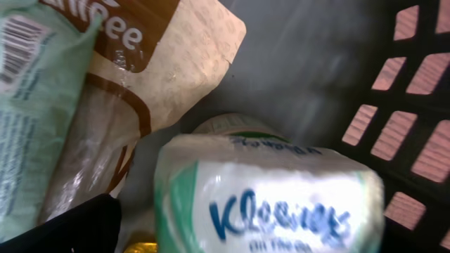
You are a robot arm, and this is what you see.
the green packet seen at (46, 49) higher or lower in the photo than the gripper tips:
higher
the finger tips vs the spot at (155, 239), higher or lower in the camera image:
higher
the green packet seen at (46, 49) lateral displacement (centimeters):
6.6 to the left
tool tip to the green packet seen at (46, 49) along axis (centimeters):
1.8
